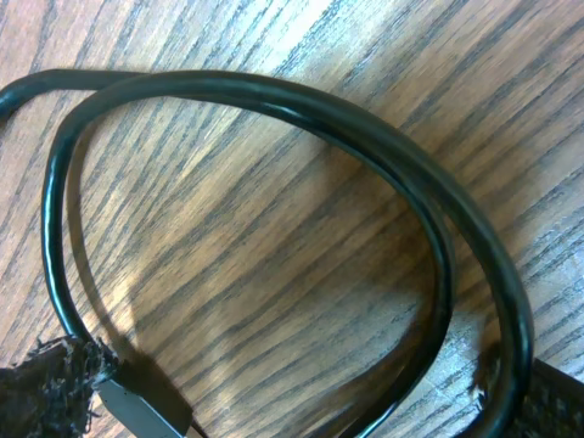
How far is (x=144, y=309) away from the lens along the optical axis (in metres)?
0.12

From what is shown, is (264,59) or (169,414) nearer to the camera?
(264,59)

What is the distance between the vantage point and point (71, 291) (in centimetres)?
12.0

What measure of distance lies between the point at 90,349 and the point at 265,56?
0.08 m

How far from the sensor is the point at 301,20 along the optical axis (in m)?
0.08

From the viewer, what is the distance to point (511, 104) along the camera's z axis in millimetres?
79

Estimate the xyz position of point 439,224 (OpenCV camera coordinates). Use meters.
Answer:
(0.032, 0.001, 0.086)

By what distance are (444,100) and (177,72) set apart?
5.8 cm

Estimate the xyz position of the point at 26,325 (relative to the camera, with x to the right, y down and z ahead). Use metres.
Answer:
(-0.087, 0.035, 0.129)

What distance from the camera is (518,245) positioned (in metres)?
0.09

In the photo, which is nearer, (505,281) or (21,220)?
(505,281)

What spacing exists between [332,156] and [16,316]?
4.57 inches

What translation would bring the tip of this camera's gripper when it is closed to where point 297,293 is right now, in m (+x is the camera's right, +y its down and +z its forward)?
(0.001, -0.015, 0.008)

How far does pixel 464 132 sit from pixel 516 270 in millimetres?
31

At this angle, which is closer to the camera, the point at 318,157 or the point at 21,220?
the point at 318,157

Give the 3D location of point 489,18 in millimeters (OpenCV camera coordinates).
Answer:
(38, -39, 75)

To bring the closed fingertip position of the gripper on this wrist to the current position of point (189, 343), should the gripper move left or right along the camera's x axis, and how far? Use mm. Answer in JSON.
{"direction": "left", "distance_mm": 31}

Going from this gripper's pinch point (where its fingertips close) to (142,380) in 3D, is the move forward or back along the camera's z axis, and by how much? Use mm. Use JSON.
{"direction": "forward", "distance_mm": 25}

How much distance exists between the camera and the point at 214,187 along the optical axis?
0.324ft

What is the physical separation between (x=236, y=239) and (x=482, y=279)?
60 mm

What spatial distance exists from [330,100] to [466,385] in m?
0.08

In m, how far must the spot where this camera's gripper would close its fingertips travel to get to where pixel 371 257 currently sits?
0.03

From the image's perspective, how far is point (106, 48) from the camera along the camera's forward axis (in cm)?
9.4

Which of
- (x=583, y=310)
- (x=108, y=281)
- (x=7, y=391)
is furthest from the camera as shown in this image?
(x=108, y=281)

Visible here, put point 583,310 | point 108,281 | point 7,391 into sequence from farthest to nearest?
point 108,281 > point 583,310 > point 7,391

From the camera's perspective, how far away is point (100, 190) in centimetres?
10.6

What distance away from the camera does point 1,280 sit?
125 millimetres
